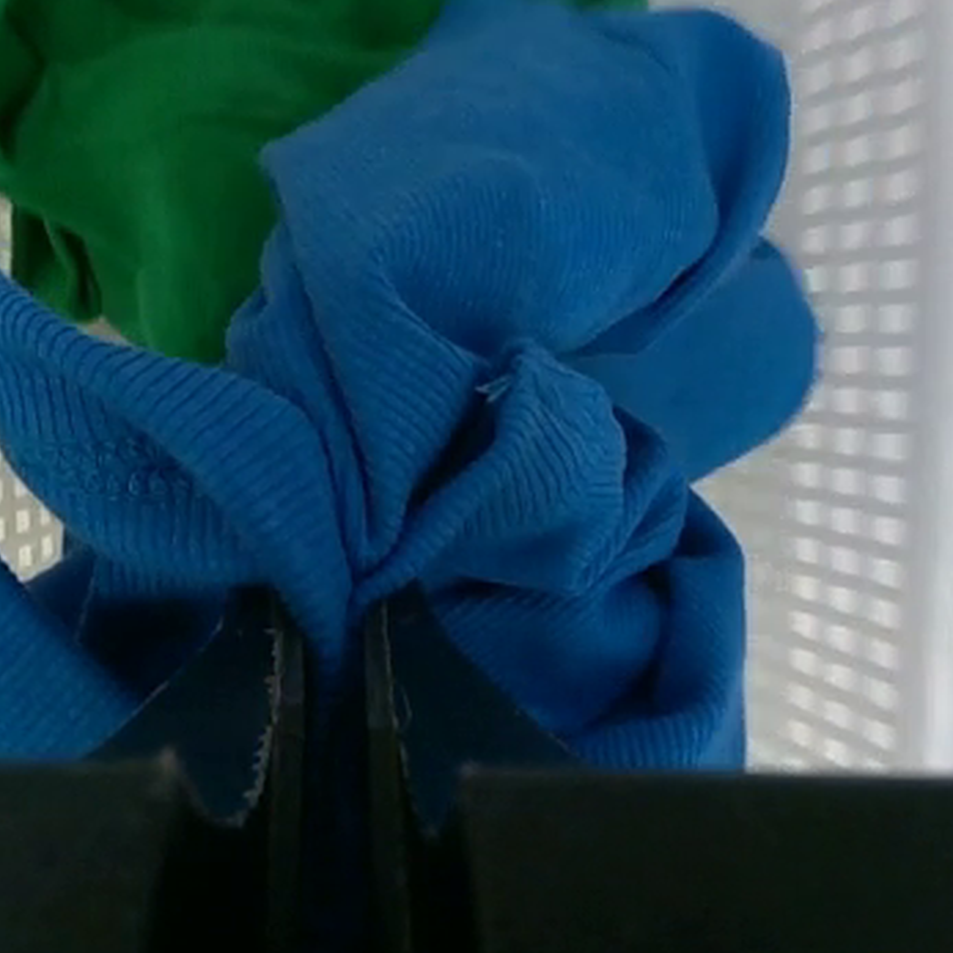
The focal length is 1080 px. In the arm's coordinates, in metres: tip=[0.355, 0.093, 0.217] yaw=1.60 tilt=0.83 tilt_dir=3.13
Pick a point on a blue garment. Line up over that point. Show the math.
Blue garment: pixel (539, 201)
Spot straight below the gripper: (338, 574)
Error right in the picture ≈ 0.025 m
Error up in the picture ≈ 0.049 m
Picture right, in the arm's axes = (cos(yaw), sin(yaw)) = (cos(1.60), sin(1.60)) = (-0.029, 1.000)
Picture up, in the arm's axes = (-sin(yaw), cos(yaw)) = (-1.000, -0.029)
Move = error right × picture right + error up × picture up = 0.025 × (-0.029, 1.000) + 0.049 × (-1.000, -0.029) = (-0.050, 0.024) m
Goal = tip + move = (0.355, 0.093) + (-0.050, 0.024) = (0.305, 0.117) m
Length of the move = √((-0.050)² + 0.024²) = 0.055 m
Lined up before moving (within 0.02 m)? 0.055 ≥ 0.02, so no
